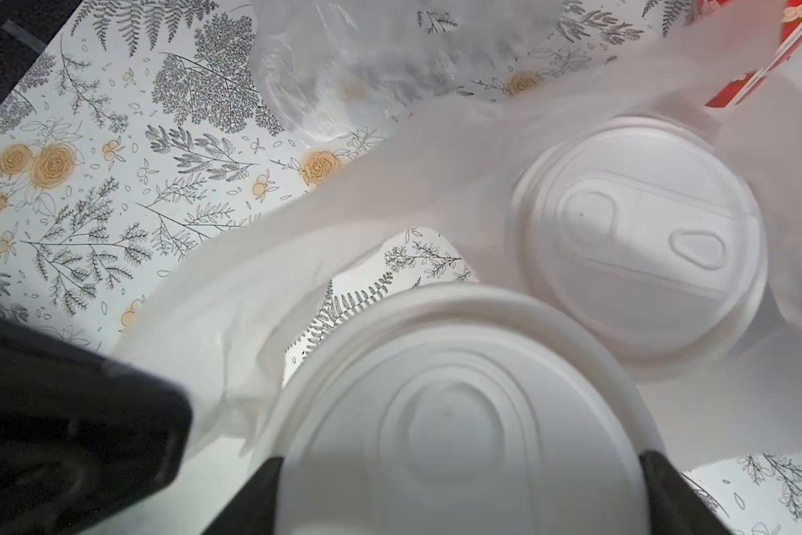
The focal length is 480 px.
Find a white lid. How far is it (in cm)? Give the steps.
Pixel: (462, 516)
Edge pixels: (284, 461), (638, 461)
Span in pixels = 638 − 284 = 354 px
Real span ≈ 6.3 cm
Distance = focal length × real span / span in pixels = 480 × 6.3 / 354 = 8.5 cm
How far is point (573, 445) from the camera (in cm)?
8.7
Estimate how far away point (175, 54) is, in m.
0.431
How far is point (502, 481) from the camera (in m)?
0.086
